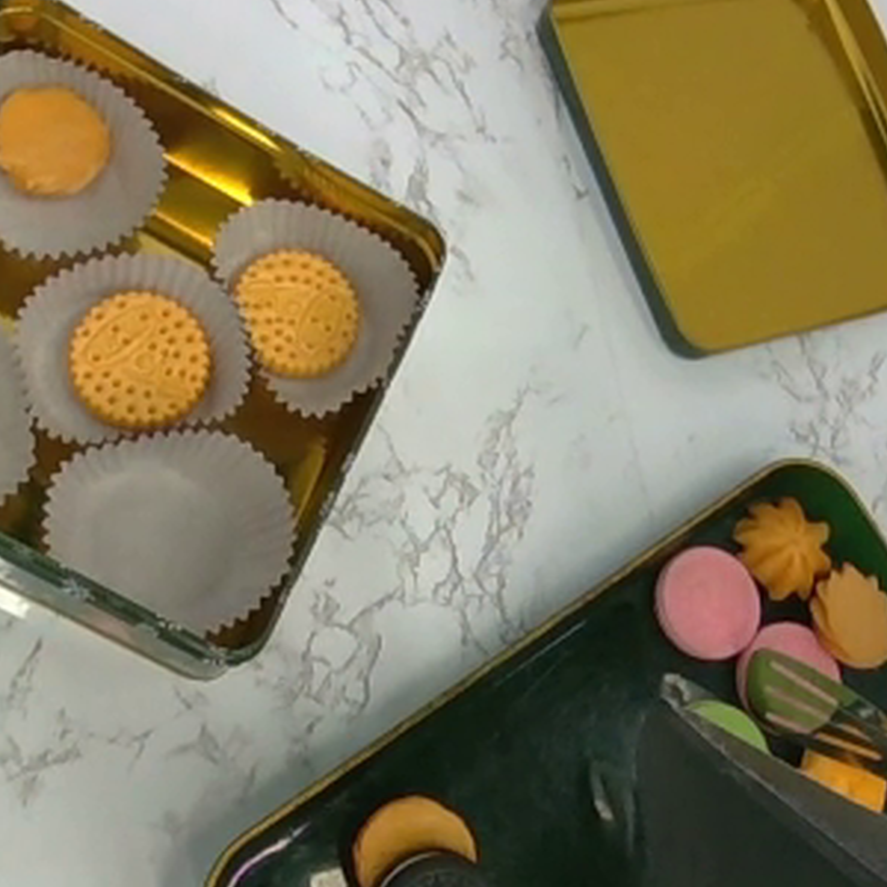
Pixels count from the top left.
Horizontal direction for moving the tray at 755,140 to the round orange cookie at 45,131? (left/right)
left

is a 8.3 centimeters opening between the fingers too small for the round orange cookie?
no

